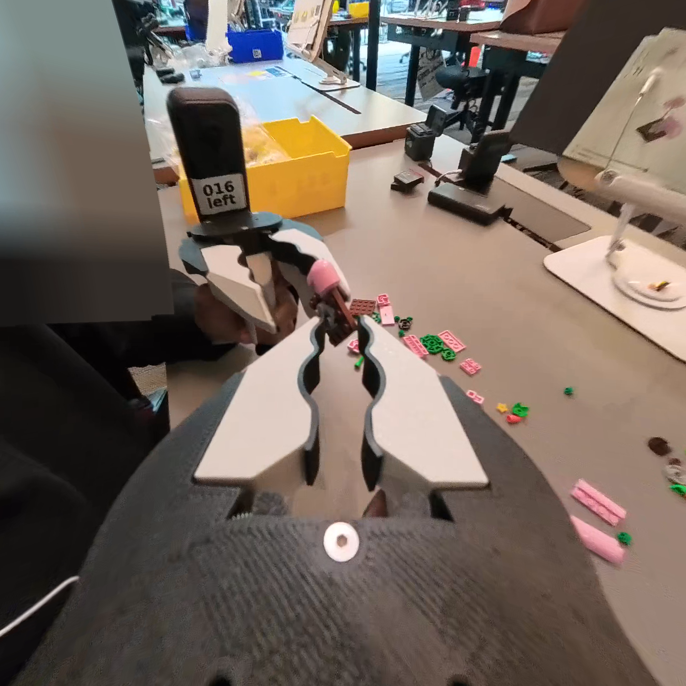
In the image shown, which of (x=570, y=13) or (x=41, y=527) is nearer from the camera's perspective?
(x=41, y=527)

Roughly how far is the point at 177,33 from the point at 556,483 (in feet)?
14.190

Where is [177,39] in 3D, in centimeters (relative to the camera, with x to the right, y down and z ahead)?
(-160.1, -292.8, 277.7)

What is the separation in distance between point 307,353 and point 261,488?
0.049m

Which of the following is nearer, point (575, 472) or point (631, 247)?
point (575, 472)

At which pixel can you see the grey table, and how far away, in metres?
(482, 282), 0.418 metres

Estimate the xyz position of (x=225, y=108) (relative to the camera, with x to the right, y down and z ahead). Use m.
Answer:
(-0.079, -0.156, 0.192)

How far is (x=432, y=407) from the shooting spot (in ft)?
0.269

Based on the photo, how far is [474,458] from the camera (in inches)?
2.68

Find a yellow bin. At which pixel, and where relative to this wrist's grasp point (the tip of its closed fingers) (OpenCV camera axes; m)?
[297,167], offset (-0.075, -0.272, 0.317)

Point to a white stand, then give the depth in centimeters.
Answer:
[612, 282], 40.2 centimeters

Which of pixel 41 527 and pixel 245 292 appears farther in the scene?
pixel 41 527

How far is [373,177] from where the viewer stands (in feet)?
2.124

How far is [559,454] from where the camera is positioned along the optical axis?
26.6 centimetres

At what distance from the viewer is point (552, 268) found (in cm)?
42.4

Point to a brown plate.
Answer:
(362, 306)

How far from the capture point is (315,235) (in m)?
0.216

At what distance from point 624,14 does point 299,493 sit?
56.3 centimetres

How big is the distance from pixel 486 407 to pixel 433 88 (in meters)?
3.869

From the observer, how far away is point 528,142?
35.9 centimetres

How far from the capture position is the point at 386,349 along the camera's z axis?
0.347 feet
